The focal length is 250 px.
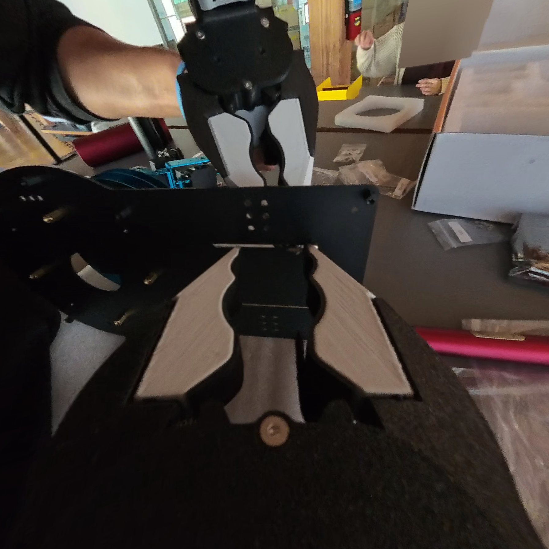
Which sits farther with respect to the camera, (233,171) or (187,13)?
(187,13)

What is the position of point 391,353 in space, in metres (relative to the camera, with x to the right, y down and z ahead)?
(0.034, 0.023, 0.072)

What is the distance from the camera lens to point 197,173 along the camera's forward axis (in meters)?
0.35

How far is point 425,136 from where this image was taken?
399 millimetres

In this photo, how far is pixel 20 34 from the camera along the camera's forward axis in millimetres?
247

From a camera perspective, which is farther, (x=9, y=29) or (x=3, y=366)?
(x=9, y=29)

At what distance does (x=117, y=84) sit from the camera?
0.877ft

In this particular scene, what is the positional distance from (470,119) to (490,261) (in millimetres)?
172

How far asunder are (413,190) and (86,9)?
702.0 centimetres

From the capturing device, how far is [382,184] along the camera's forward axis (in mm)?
332

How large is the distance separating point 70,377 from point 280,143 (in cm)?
27.0

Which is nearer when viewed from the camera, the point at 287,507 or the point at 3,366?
the point at 287,507

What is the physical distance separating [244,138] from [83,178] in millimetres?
101

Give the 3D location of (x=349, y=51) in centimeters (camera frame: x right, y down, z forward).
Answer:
(66.1, -197.6, 215.8)

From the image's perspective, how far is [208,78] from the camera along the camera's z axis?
6.34 inches

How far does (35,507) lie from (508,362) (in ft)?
0.81

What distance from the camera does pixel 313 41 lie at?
2.08 metres

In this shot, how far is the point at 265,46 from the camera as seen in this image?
0.16m

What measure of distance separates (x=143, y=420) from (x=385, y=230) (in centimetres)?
28.5

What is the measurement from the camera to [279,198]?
0.453 ft

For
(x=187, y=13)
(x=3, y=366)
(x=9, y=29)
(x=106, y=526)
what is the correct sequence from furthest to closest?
1. (x=187, y=13)
2. (x=9, y=29)
3. (x=3, y=366)
4. (x=106, y=526)

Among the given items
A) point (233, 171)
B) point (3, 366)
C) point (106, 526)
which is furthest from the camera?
point (3, 366)

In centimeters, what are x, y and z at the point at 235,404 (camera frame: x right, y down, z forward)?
(-2.9, 9.8, 18.8)
